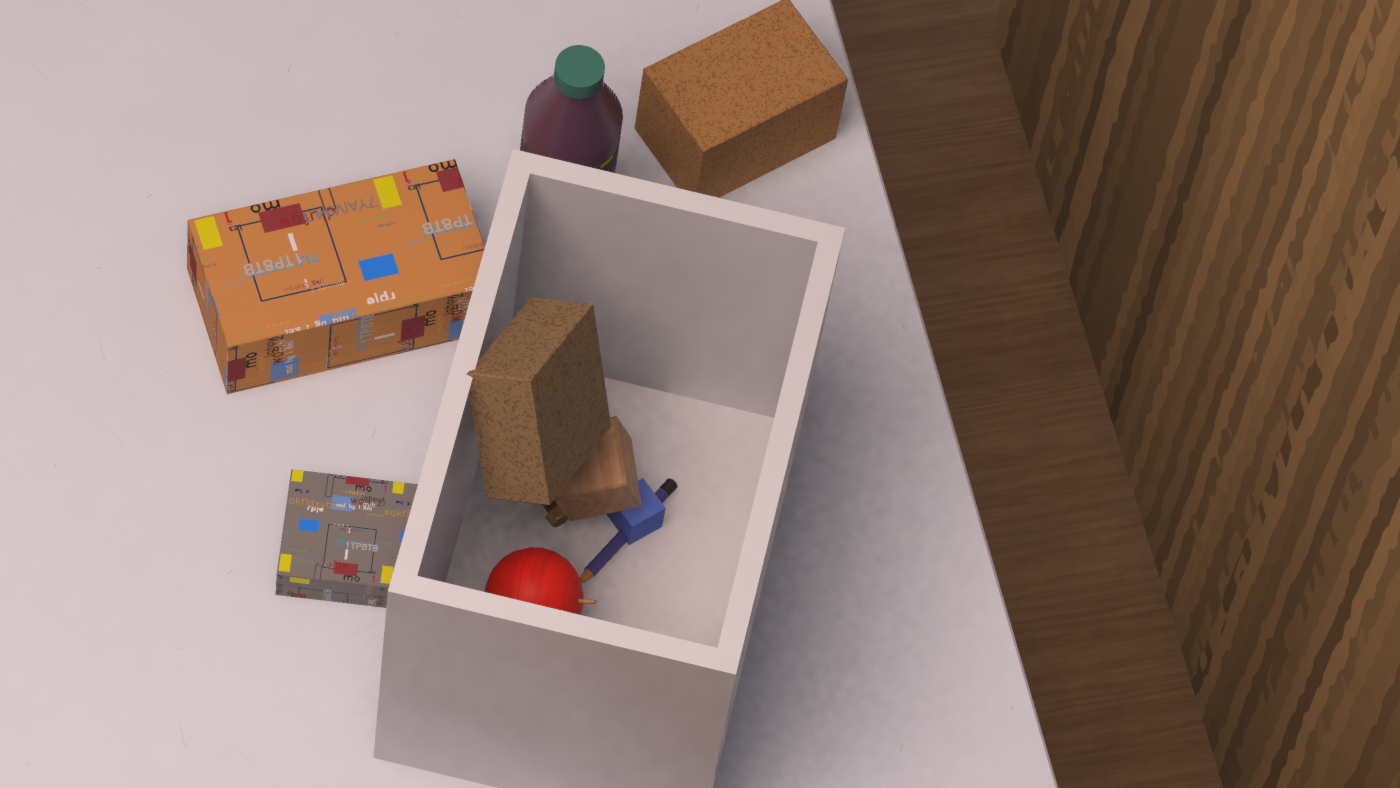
<question>What distance is the cube at 603,478 from the camera at? Report lengths in centimeters.</question>
<answer>Around 330 cm</answer>
<question>What depth would a depth sensor at the camera report for the point at 261,225? Report lengths in centimeters.</question>
<answer>Around 337 cm</answer>
<question>How far back from the lens is the box at 539,401? Report lengths in centimeters.</question>
<answer>Around 315 cm</answer>
